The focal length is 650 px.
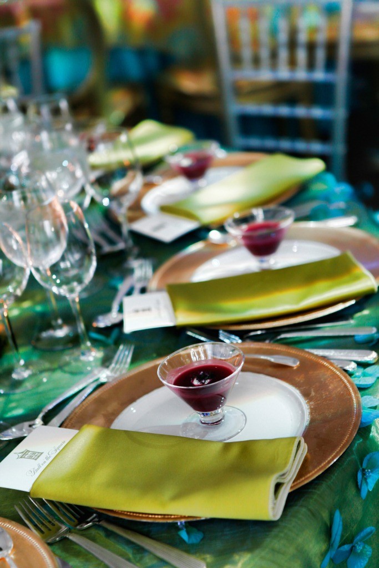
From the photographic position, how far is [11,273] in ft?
3.26

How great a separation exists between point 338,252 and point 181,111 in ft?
9.66

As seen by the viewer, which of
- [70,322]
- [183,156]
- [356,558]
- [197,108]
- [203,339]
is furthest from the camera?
[197,108]

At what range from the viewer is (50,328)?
3.80ft

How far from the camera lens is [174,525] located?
0.66 m

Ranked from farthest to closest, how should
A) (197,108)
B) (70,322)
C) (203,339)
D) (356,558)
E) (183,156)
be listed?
(197,108)
(183,156)
(70,322)
(203,339)
(356,558)

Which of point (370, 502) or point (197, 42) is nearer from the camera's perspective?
point (370, 502)

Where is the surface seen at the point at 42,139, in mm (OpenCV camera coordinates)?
(-397, -391, 1761)

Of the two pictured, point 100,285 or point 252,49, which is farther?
point 252,49

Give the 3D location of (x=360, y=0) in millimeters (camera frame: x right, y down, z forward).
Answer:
(821, -1359, 3119)

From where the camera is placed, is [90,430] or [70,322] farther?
[70,322]

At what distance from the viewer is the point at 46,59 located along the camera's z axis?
4.11m

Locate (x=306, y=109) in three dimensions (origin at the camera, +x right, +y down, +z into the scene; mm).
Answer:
(445, -663, 2475)

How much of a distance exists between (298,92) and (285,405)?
2984 millimetres

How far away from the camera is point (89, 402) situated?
864 millimetres

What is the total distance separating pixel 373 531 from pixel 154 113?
3745mm

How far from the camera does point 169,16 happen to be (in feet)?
12.5

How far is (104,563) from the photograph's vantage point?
637mm

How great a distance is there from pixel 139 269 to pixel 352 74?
2905 mm

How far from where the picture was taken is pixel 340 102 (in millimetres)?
2252

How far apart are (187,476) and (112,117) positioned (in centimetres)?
368

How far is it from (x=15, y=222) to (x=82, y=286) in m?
0.23

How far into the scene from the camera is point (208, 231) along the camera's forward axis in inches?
54.7
